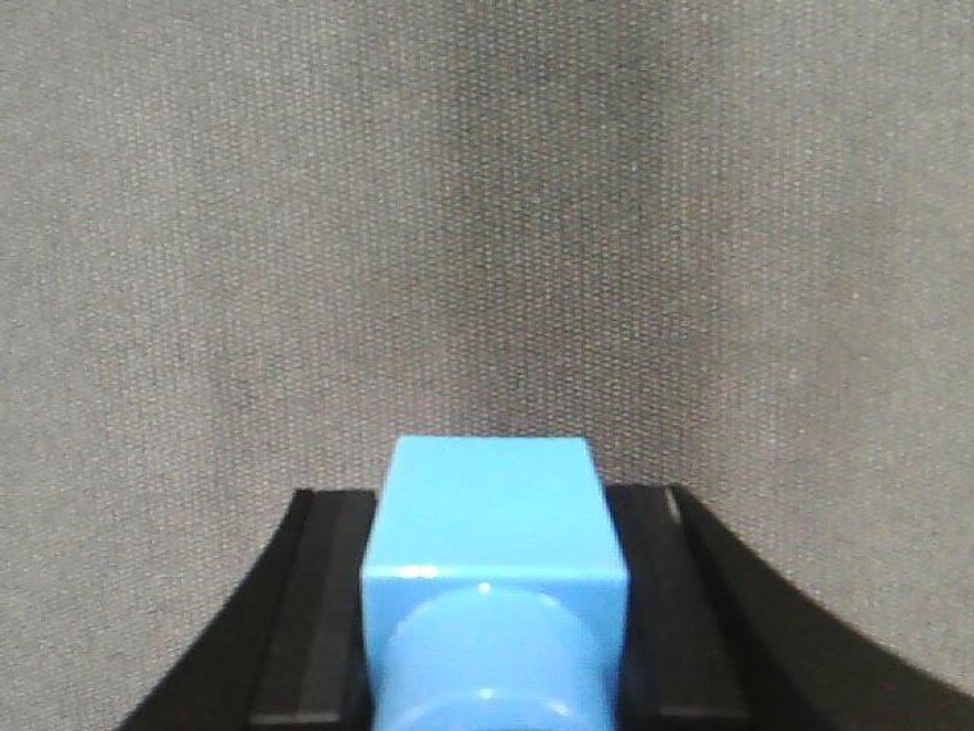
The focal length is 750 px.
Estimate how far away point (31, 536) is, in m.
0.212
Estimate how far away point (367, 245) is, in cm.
19.7
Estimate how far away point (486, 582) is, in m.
0.084
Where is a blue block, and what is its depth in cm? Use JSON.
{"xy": [495, 577], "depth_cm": 8.3}
